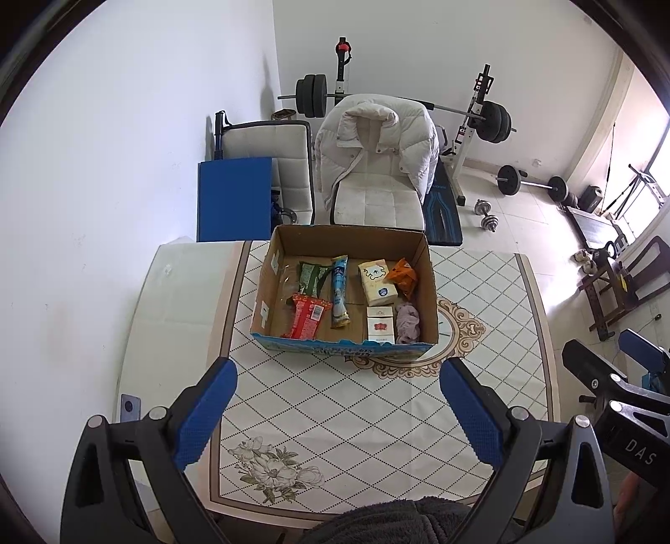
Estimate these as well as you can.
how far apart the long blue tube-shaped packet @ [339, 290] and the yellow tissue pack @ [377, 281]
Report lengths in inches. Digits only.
3.4
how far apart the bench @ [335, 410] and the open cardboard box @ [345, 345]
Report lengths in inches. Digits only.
6.3
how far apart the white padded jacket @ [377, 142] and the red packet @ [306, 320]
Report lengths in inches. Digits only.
40.7
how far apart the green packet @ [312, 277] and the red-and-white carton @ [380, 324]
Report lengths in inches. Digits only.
7.1
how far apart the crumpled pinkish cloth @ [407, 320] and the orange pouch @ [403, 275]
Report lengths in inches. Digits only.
3.9
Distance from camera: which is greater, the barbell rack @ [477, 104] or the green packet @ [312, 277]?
barbell rack
